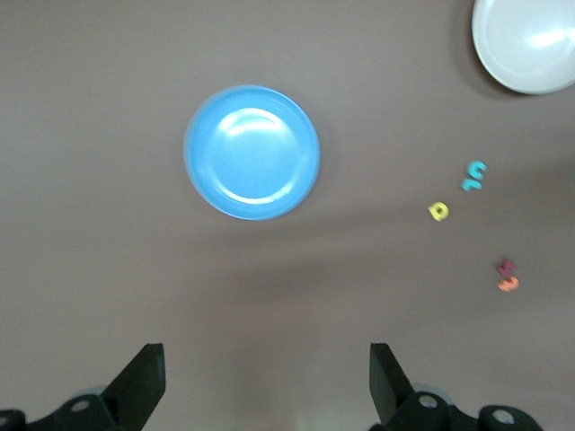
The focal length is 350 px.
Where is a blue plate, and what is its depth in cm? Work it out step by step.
Location: (250, 144)
Edges: (183, 153), (319, 153)
Span in the image = 319 - 183 = 136 px
Physical span ≈ 20.2 cm
Depth = focal length × physical span / span in the image = 350 × 20.2 / 136 = 52.0 cm
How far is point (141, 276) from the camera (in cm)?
58.3
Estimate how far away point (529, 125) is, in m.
0.537
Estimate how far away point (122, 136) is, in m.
0.537
